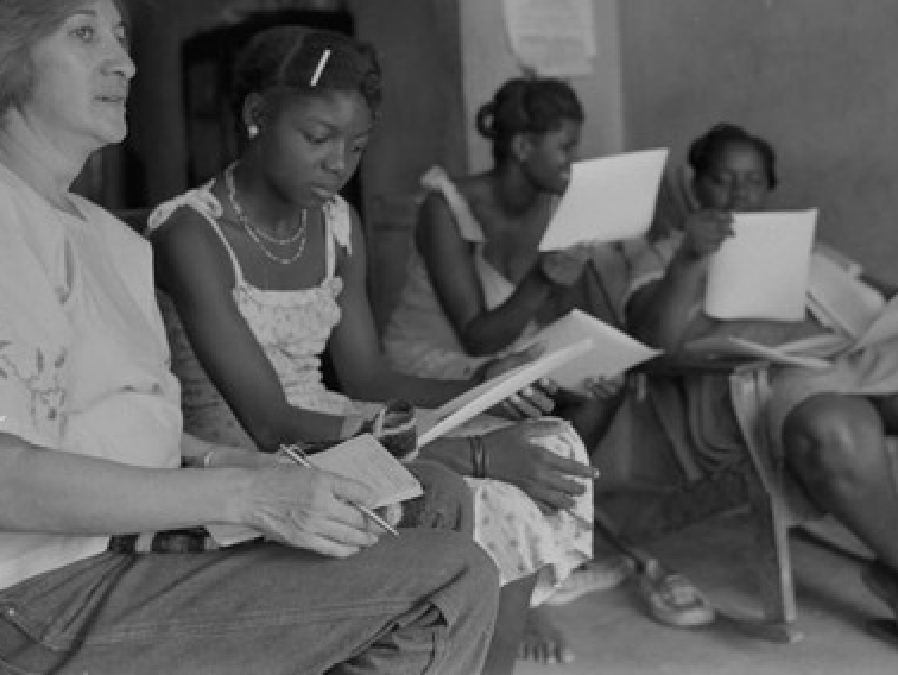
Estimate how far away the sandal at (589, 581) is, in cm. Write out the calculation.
Edges: (546, 602), (632, 571)
Real size ≈ 23.5 cm
Apparent size = √((632 - 546)² + (602 - 571)²) = 91 px
Focal length ≈ 1390 px
Distance = focal length · real size / apparent size = 1390 · 23.5 / 91 = 359.0 cm
